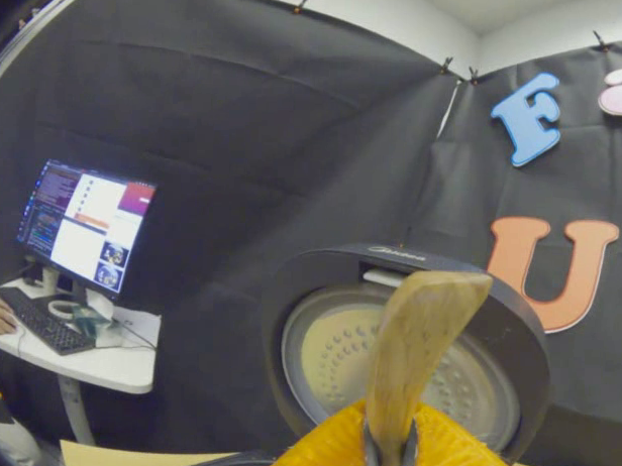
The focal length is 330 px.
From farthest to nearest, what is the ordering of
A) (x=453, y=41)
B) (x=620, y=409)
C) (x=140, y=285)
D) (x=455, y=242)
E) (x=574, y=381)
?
(x=453, y=41) > (x=140, y=285) > (x=455, y=242) > (x=574, y=381) > (x=620, y=409)

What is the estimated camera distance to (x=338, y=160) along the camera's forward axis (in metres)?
1.086

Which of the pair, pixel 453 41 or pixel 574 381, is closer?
pixel 574 381

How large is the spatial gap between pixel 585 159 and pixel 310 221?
81.1 centimetres

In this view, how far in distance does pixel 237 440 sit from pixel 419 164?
128.4 centimetres

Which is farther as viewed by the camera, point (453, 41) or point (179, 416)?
point (453, 41)

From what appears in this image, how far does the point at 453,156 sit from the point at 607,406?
97.8cm

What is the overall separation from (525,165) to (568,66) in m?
0.519

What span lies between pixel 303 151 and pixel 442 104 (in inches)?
24.20

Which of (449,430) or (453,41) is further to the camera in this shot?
(453,41)

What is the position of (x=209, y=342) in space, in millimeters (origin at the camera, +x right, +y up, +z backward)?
(-344, -380, -987)

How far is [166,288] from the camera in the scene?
40.21 inches

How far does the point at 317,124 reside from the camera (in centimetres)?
108.3

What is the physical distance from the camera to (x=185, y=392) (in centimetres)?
94.0

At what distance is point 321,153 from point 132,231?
644 mm

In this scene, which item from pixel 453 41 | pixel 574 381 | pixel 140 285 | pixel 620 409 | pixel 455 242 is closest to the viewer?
pixel 620 409

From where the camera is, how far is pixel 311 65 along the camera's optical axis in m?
1.090

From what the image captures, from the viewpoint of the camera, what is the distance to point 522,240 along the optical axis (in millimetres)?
680

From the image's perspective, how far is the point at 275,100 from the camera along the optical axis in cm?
106.3

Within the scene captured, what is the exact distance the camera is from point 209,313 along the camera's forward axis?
1.003m

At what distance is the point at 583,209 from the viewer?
56.7 centimetres

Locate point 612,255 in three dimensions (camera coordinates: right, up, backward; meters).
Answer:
(0.598, -0.027, -0.464)

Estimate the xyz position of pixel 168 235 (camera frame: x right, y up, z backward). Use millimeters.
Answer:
(-485, 7, -1047)
